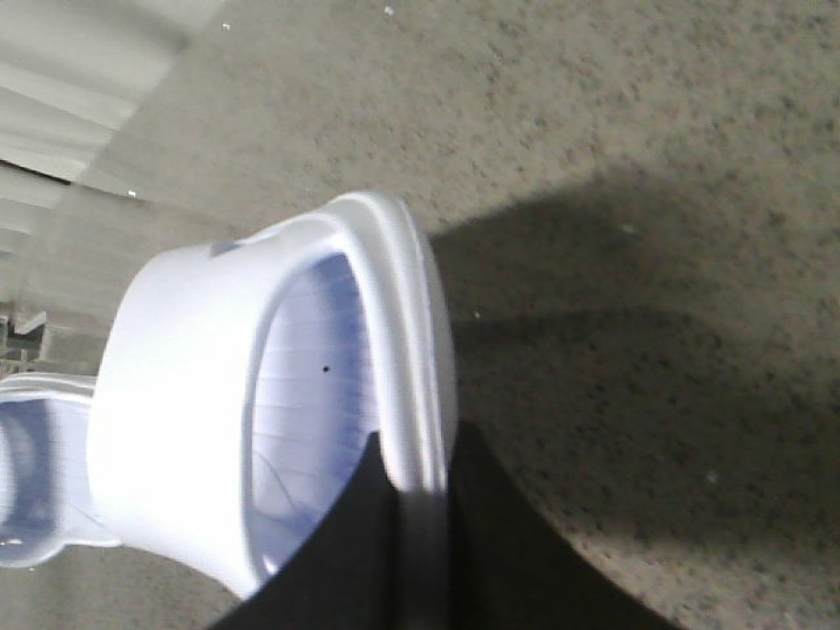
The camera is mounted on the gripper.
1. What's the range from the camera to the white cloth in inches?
24.8in.
